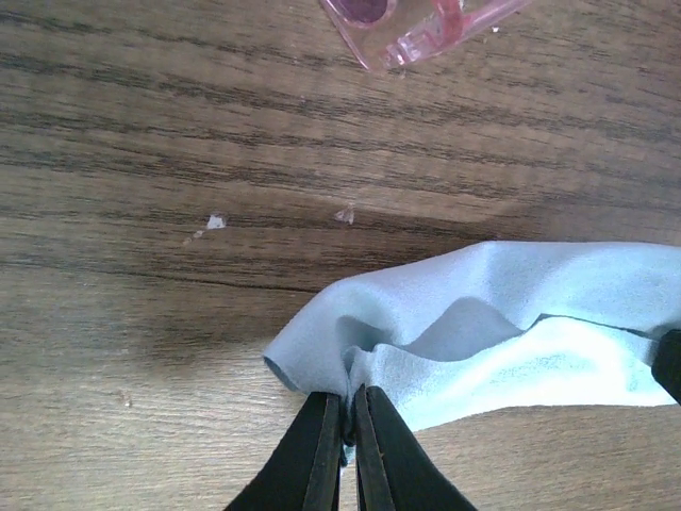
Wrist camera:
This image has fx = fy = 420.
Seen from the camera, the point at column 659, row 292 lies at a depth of 114 mm.
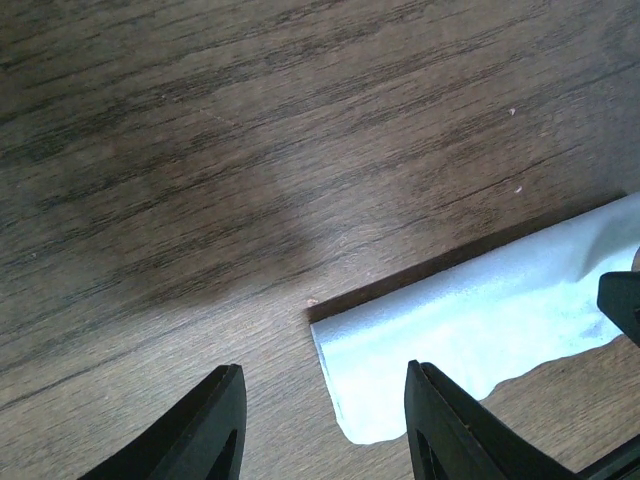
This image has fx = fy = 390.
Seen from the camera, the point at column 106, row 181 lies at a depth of 100 mm.
